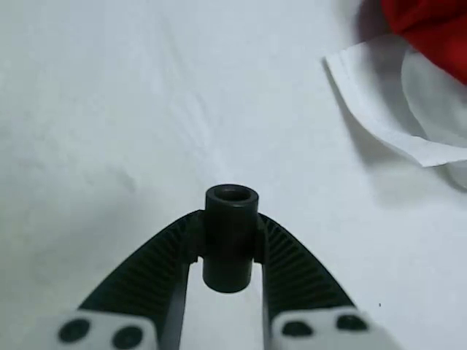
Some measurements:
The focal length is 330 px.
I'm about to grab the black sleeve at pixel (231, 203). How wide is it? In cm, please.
Roughly 2 cm
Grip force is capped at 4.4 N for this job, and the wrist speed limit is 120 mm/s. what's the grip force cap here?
4.4 N
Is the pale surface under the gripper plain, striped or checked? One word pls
Plain
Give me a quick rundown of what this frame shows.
A gripper with two dark fingers is holding a short black hollow cylinder over a white surface, with some red and white material in the upper right corner.
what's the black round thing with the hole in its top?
a short hollow cylinder
